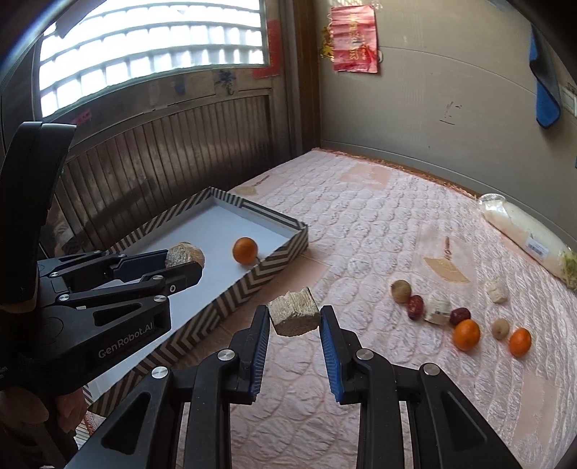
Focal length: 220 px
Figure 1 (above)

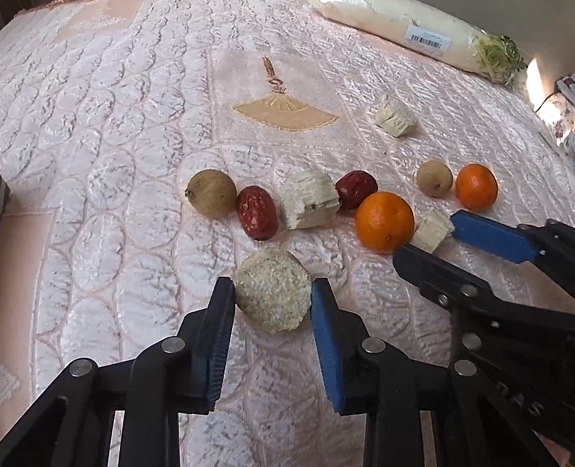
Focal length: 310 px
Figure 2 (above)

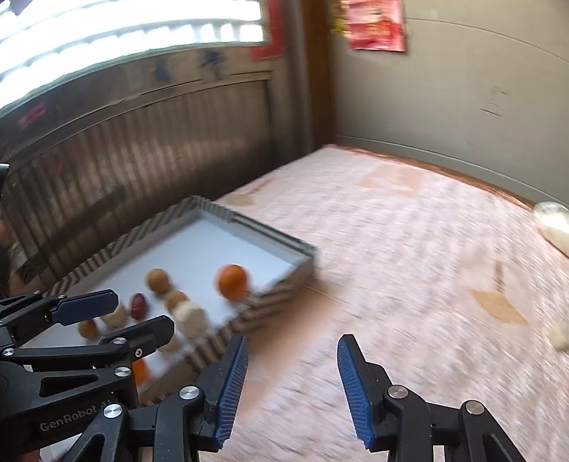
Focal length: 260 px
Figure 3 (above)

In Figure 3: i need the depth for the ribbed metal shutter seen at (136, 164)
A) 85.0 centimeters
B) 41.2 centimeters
B
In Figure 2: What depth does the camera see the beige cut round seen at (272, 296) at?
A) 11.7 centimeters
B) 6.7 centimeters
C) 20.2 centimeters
A
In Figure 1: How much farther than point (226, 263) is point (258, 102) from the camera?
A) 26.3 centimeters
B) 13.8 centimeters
A
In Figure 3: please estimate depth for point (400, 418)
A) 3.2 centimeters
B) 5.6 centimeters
B
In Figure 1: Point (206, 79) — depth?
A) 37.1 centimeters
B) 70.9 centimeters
A
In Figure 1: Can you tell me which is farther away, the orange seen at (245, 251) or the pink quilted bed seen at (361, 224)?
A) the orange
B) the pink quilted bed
B
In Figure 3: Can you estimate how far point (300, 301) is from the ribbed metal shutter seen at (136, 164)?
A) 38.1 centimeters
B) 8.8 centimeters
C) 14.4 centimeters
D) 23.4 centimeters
A
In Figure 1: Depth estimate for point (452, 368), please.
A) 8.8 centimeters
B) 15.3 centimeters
B
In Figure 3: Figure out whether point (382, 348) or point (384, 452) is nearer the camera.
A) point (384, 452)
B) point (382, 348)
A
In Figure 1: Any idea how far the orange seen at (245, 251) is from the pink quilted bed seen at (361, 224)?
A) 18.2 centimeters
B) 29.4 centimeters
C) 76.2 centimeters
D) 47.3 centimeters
A
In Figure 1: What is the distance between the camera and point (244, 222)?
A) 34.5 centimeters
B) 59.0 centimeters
A
